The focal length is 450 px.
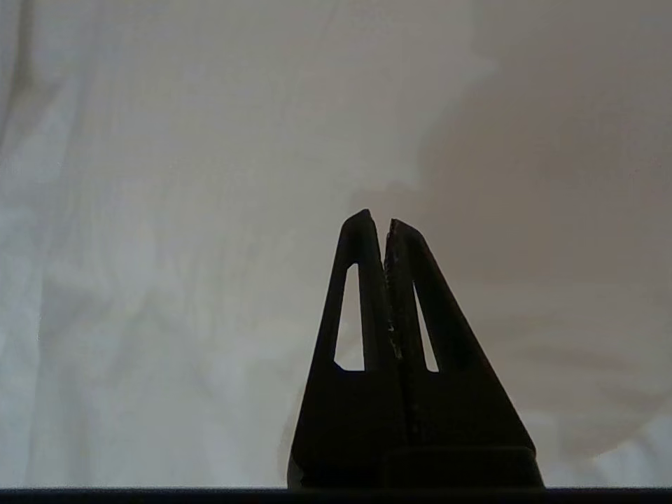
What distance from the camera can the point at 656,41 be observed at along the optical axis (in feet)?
0.671

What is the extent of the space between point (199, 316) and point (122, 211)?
99mm

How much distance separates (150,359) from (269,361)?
0.084 m

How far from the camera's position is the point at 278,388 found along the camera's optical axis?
25.1 centimetres

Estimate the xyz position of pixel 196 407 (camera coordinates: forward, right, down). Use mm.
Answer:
(267, -82, 92)

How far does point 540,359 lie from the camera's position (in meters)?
0.207

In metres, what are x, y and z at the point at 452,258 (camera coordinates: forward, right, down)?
(0.228, 0.059, 0.004)

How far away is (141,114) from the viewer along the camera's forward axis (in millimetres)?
324

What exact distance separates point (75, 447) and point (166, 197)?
172mm

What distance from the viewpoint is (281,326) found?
0.840 ft

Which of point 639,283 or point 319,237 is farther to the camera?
point 319,237

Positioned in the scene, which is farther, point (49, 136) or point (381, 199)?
point (49, 136)

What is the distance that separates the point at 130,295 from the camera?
29.8 centimetres

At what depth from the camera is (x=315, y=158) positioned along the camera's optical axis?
265 millimetres

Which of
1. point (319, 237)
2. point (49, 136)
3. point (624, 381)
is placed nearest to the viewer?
point (624, 381)

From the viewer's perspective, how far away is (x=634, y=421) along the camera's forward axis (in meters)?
0.190

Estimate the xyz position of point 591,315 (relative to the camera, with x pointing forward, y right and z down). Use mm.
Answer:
(201, 117, 29)

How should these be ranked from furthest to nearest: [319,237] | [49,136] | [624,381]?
[49,136]
[319,237]
[624,381]

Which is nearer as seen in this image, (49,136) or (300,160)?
(300,160)

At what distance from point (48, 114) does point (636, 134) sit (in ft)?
1.302

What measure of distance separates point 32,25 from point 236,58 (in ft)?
0.675

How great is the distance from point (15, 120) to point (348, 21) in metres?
0.279

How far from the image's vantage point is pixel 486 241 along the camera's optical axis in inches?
8.77
